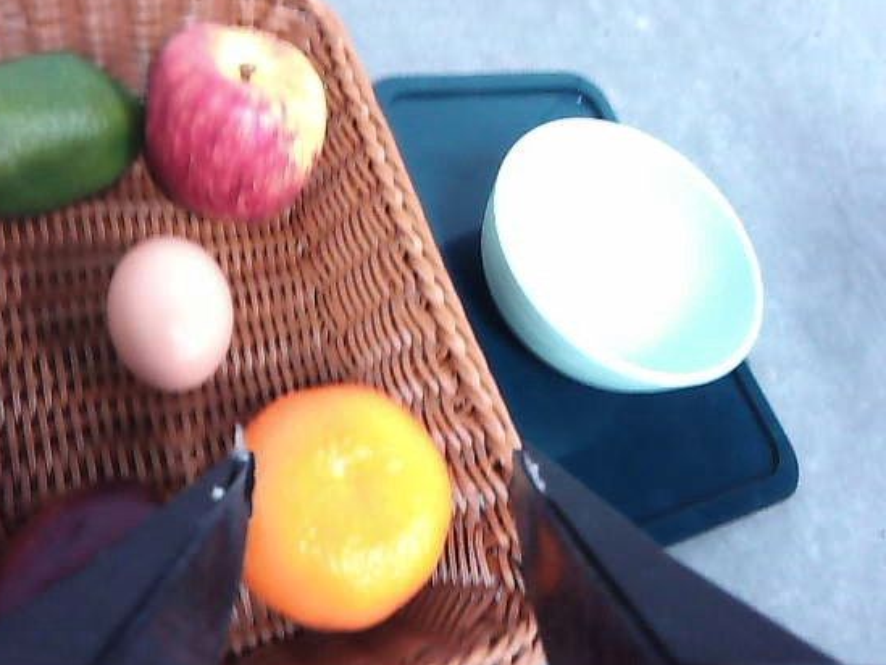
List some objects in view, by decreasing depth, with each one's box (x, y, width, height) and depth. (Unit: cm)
- light green bowl: [481, 118, 282, 274]; 39.2 cm
- dark blue tray: [376, 74, 421, 470]; 35.8 cm
- red apple: [145, 24, 183, 196]; 26.9 cm
- brown egg: [107, 236, 125, 156]; 25.7 cm
- orange fruit: [244, 384, 208, 247]; 22.4 cm

